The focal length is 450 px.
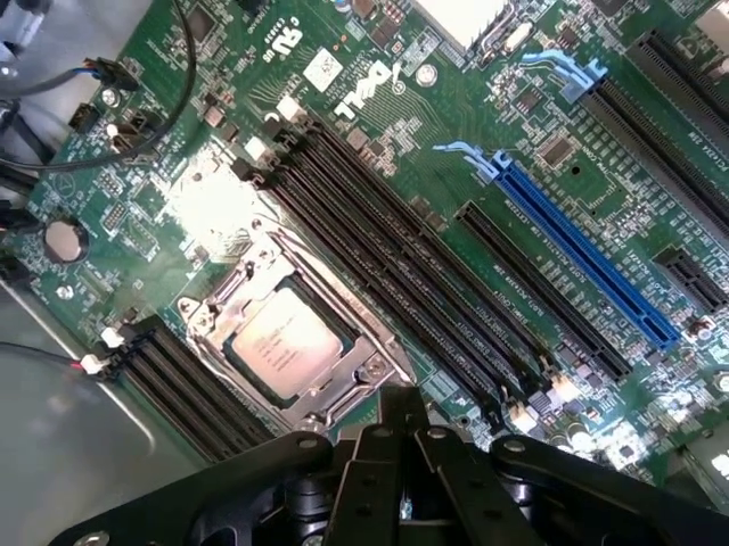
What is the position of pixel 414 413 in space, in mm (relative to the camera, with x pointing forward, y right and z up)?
(126, 14, -38)

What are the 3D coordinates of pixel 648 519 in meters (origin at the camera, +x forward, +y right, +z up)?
(0.077, 0.049, -0.042)

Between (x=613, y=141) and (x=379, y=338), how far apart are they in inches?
4.66

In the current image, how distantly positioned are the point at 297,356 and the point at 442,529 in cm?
13.1

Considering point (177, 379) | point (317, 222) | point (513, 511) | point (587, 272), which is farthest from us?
point (177, 379)

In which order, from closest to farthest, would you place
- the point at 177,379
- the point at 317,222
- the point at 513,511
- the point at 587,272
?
the point at 513,511 → the point at 587,272 → the point at 317,222 → the point at 177,379

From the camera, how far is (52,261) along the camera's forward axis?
0.223 metres

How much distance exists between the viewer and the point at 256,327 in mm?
203

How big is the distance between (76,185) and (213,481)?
0.190m

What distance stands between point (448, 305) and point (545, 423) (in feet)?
0.219

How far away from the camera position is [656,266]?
0.167m

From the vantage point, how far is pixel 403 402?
0.133m

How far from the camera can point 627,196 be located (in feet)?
0.543

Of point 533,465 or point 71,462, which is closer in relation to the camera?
point 533,465

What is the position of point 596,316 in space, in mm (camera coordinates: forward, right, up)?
(177, 92, -15)

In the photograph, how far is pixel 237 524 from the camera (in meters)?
0.088

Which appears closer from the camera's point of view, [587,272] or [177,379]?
[587,272]

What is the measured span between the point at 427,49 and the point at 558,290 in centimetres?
10.7

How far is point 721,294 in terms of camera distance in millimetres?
157

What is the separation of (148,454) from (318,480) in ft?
0.535

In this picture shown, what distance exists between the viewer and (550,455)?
0.323ft

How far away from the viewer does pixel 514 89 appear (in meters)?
0.166

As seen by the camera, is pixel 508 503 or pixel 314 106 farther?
pixel 314 106
